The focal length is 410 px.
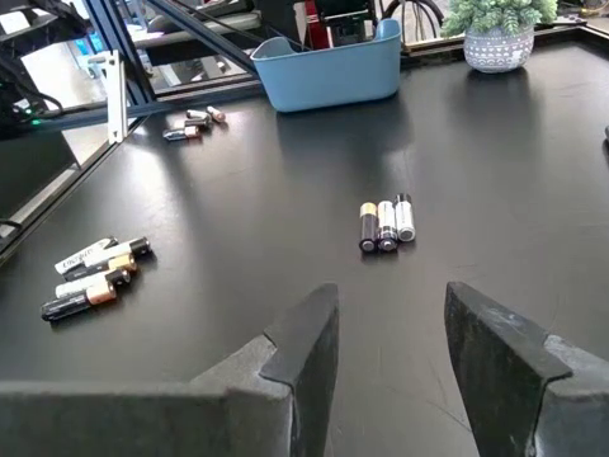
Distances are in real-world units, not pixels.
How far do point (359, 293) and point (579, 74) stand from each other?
1.532 ft

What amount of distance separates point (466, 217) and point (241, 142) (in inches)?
12.90

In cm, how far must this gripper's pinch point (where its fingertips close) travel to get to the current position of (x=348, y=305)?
16.2

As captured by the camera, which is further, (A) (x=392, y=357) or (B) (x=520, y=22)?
(B) (x=520, y=22)

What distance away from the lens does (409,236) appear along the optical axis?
0.989 feet

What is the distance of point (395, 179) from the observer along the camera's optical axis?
0.383 m

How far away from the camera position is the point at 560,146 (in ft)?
1.201

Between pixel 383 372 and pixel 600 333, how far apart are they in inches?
4.67

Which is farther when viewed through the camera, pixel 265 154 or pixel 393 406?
pixel 265 154

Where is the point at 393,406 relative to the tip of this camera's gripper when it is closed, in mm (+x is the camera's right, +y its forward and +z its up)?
(23, 94, -70)

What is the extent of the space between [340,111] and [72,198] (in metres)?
0.350

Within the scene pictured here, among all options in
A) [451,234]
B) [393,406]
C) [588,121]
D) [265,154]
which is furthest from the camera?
[265,154]

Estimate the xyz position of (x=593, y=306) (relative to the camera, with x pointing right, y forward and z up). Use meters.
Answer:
(0.165, 0.218, -0.045)

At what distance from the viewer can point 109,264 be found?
344mm

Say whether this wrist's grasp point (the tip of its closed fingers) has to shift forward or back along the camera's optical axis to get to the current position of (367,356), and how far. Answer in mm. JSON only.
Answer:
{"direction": "forward", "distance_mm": 123}

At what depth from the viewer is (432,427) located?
0.188 m

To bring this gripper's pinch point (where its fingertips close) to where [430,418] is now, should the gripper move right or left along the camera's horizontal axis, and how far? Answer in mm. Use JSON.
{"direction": "right", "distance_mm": 39}

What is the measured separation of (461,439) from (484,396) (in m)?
0.128

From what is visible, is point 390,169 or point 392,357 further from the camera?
point 390,169

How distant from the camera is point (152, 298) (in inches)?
12.57

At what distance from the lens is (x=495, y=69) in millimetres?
548

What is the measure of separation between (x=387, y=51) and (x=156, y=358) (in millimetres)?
450

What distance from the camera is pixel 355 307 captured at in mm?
263

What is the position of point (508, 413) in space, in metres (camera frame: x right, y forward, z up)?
(0.035, 0.066, -0.032)

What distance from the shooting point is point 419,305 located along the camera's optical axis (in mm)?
252

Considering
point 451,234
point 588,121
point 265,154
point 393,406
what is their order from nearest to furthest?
point 393,406, point 451,234, point 588,121, point 265,154

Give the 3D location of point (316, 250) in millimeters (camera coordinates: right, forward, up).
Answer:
(10, 322, -17)
